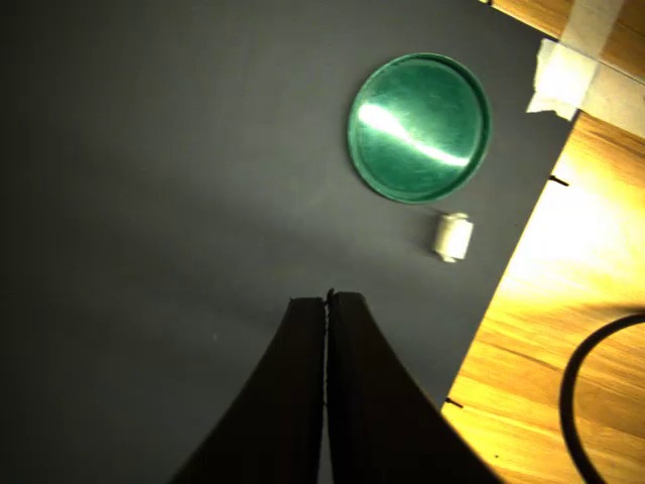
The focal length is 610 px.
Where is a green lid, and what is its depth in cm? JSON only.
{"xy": [419, 127], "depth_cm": 32.4}
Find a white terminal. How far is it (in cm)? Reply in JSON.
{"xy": [452, 236], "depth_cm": 32.6}
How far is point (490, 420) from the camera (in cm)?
36.0
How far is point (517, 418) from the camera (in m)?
0.362
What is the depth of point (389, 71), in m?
0.319
